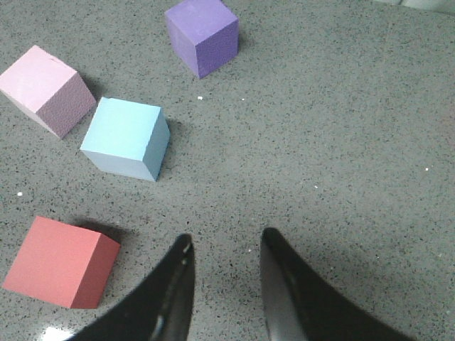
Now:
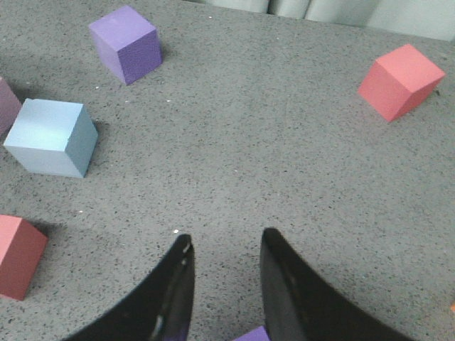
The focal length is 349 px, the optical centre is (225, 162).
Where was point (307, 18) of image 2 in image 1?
[404, 3]
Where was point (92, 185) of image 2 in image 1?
[164, 190]
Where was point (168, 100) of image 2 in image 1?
[243, 98]
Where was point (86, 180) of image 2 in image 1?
[158, 185]
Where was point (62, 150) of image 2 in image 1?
[140, 160]
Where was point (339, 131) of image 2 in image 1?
[436, 147]
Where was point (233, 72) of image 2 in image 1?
[316, 68]
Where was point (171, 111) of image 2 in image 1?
[246, 111]
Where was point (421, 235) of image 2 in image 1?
out of view
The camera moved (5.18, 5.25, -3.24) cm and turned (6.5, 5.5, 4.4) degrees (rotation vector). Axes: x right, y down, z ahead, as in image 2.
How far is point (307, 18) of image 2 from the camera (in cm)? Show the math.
In image 1: (404, 3)
Lens distortion: small
With the camera's turn undone = (404, 3) rotated by (-6.5, -5.5, -4.4) degrees = (347, 43)
Parallax in x = 347 - 307 = 40 px
Pixels from centre = 347 - 225 = 122 px
Depth = (focal length × move right - pixels from centre × move ahead) / parallax = (349 × 5.18 - 122 × (-3.24)) / 40 = (1807.82 - (-395.28)) / 40 = 2203.1 / 40 = 55.1 cm
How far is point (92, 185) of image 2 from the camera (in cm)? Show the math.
In image 1: (164, 190)
Lens distortion: small
With the camera's turn undone = (164, 190) rotated by (-6.5, -5.5, -4.4) degrees = (131, 238)
Parallax in y = 238 - 185 = 53 px
Pixels from centre = 238 - 162 = 76 px
Depth = (focal length × move down - pixels from centre × move ahead) / parallax = (349 × 5.25 - 76 × (-3.24)) / 53 = (1832.25 - (-246.24)) / 53 = 2078.49 / 53 = 39.2 cm
